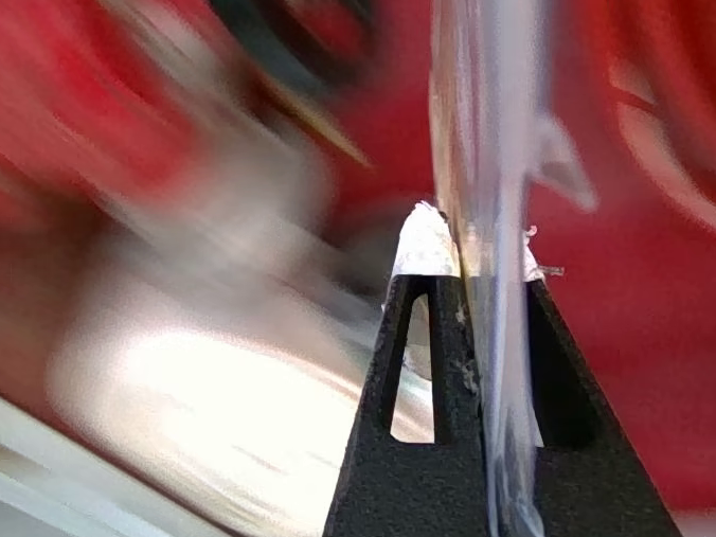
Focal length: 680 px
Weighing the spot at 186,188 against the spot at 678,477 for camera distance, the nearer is the spot at 186,188.
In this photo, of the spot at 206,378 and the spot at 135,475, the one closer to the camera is the spot at 206,378.
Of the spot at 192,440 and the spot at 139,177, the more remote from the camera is the spot at 192,440.
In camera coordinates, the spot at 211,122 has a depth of 285 mm.
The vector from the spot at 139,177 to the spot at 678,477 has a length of 418 mm.
